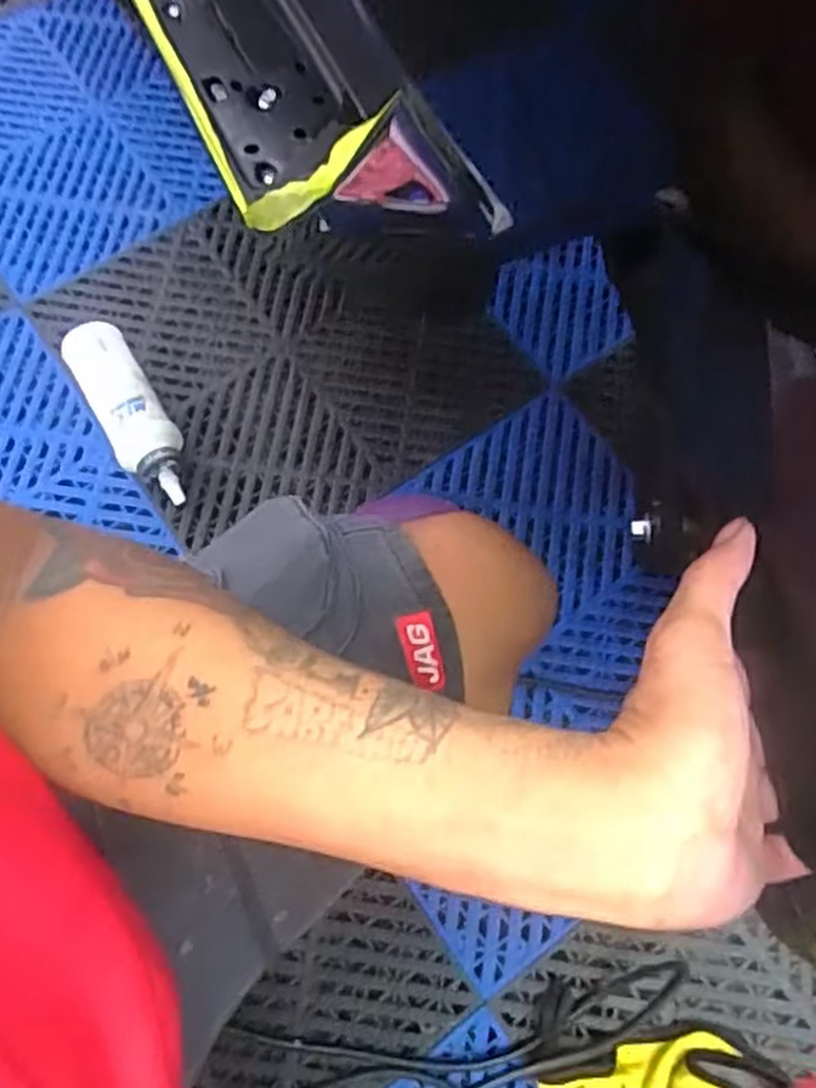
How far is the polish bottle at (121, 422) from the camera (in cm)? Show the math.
Edges: (76, 326), (183, 505)
True size ≈ 20.8 cm
Apparent size = √((183 - 76)² + (505 - 326)²) = 209 px
Focal length ≈ 820 px
Depth = focal length · true size / apparent size = 820 · 20.8 / 209 = 81.6 cm
